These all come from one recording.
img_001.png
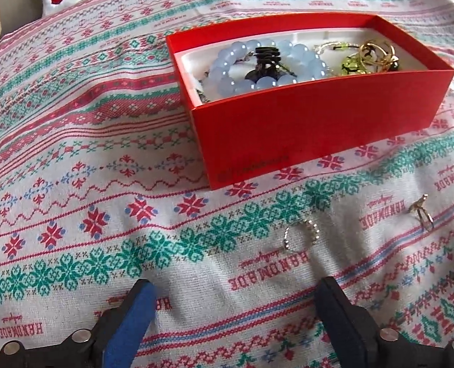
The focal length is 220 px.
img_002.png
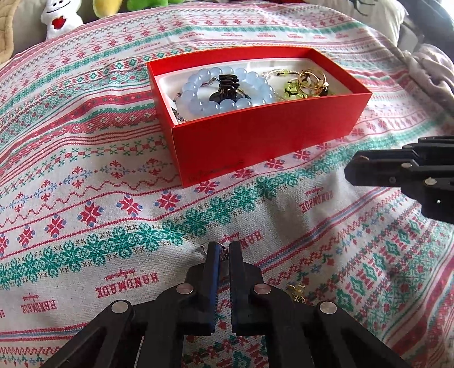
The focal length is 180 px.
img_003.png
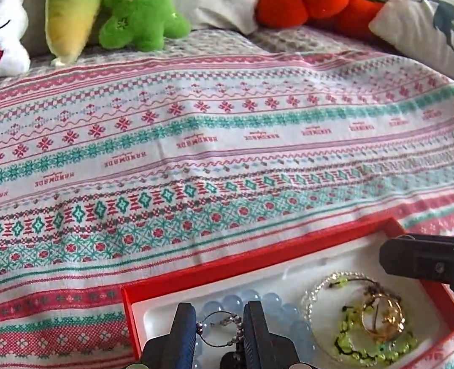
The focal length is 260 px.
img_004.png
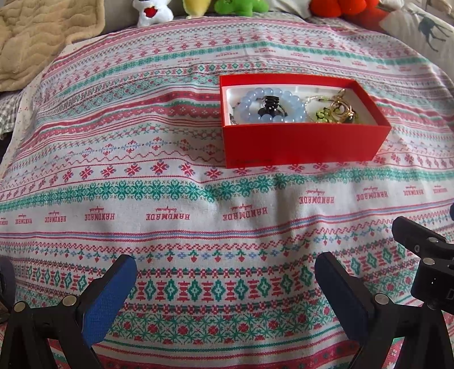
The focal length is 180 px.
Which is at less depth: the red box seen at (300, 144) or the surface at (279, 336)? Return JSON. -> {"answer": "surface at (279, 336)"}
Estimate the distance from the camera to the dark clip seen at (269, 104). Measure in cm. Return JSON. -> {"answer_cm": 18.9}
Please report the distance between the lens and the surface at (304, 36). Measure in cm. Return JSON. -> {"answer_cm": 35.2}
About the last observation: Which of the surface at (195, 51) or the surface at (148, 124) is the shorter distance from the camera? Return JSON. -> {"answer": "surface at (148, 124)"}
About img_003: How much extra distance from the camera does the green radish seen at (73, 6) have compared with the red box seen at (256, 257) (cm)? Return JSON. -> {"answer_cm": 25.2}
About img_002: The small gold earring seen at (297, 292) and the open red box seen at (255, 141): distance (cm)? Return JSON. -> {"answer_cm": 10.0}
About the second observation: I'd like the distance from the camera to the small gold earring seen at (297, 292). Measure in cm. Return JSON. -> {"answer_cm": 11.0}
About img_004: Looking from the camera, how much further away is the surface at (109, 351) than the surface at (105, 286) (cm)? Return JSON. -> {"answer_cm": 3.7}
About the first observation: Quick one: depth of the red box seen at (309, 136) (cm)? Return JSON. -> {"answer_cm": 13.4}
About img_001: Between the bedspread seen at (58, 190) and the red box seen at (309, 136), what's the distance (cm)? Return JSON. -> {"answer_cm": 14.5}
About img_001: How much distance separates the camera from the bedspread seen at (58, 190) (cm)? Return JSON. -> {"answer_cm": 13.2}
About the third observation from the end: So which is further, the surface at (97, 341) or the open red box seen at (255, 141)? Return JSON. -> {"answer": "open red box seen at (255, 141)"}
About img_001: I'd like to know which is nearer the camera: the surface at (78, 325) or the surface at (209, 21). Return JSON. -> {"answer": "surface at (78, 325)"}
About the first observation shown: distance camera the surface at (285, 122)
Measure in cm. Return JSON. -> {"answer_cm": 12.2}
